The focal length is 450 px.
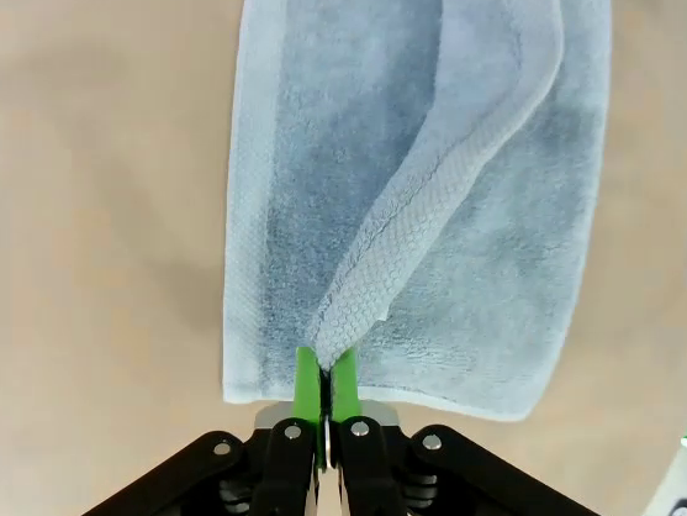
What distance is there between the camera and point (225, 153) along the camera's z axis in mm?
185

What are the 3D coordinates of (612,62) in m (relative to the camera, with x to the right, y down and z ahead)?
(0.152, -0.109, 0.204)

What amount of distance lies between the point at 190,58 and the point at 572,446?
0.328 metres

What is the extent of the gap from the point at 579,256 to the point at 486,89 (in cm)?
10.8

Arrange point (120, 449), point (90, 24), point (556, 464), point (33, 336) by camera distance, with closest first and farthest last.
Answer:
point (90, 24) < point (33, 336) < point (120, 449) < point (556, 464)

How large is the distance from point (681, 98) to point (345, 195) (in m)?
0.231

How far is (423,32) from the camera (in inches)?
7.28

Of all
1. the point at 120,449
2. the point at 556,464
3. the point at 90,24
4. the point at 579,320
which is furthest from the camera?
the point at 556,464

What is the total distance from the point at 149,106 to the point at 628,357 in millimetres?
318

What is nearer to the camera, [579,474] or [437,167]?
[437,167]

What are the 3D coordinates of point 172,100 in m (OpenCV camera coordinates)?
(-0.073, -0.068, 0.176)

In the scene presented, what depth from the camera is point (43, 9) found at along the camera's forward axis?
15.2 centimetres

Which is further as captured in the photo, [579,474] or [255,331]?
[579,474]

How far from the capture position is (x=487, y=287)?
0.717 ft

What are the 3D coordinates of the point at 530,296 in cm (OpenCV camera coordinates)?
(10.0, 2.1, 22.5)

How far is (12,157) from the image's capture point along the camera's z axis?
167mm

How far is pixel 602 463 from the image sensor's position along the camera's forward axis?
28.2cm

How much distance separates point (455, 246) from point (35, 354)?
221 millimetres

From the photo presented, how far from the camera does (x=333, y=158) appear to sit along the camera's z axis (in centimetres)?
19.3

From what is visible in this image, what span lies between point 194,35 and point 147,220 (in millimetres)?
84

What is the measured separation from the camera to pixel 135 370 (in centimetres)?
20.2

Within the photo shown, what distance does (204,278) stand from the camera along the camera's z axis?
0.646ft

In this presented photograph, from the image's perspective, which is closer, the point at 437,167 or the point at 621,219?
the point at 437,167
